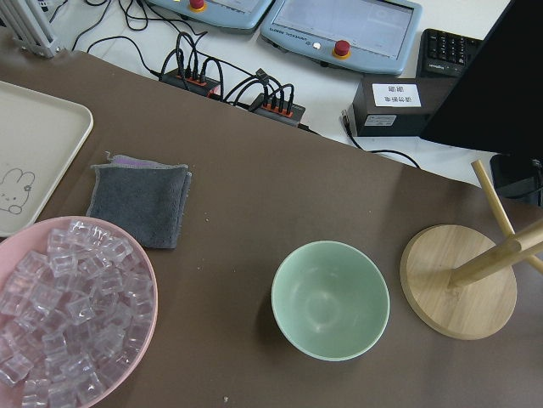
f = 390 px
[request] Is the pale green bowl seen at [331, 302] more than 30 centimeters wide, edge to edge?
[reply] no
